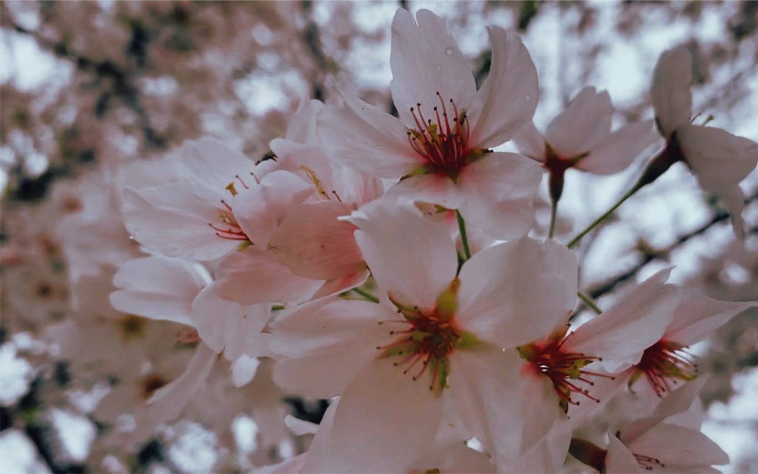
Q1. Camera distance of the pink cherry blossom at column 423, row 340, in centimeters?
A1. That's 7.7 centimeters.

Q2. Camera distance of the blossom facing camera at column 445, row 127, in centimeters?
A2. That's 8.4 centimeters.

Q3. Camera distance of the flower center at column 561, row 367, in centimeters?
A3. That's 7.8 centimeters.

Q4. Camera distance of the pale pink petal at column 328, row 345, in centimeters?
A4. That's 7.3 centimeters.

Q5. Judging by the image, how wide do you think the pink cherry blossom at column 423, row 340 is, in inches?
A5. 1.5 inches or so.

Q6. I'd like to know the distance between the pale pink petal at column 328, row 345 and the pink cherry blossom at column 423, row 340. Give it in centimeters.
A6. About 1.2 centimeters apart.

